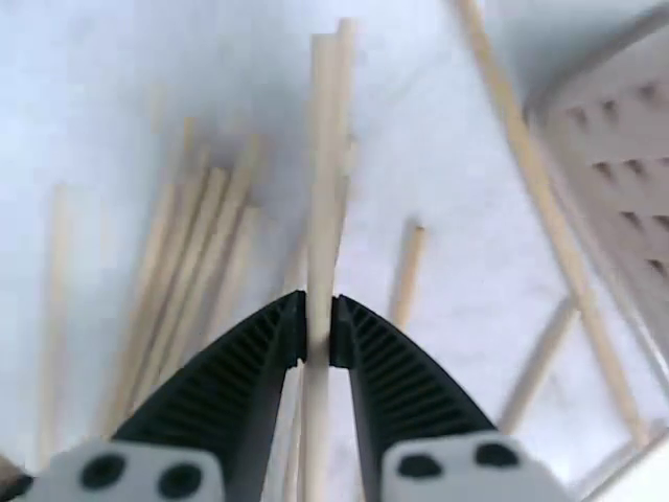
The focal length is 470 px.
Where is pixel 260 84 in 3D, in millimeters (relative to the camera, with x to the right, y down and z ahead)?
(-27, -55, 156)

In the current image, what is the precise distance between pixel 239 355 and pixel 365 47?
0.104 metres

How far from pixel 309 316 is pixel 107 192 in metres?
0.089

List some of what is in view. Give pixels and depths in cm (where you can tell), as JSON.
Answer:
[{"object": "loose chopsticks", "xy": [192, 268], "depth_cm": 16.7}, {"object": "basket wall", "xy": [627, 135]}]

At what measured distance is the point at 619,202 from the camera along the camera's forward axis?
12.8 cm

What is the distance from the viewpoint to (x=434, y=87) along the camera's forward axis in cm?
15.3

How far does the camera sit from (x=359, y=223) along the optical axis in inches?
6.39

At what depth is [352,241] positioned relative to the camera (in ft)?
0.536

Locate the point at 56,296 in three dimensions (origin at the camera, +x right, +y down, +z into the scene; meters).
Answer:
(-0.105, 0.016, 0.173)

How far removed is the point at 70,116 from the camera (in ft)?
0.528

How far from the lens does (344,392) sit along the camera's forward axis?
0.572 ft

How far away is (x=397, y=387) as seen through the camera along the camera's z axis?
97 mm

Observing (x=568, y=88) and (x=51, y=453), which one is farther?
(x=51, y=453)

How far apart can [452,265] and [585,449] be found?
0.086m

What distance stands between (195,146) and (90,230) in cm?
4.9

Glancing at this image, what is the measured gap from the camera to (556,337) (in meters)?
0.167
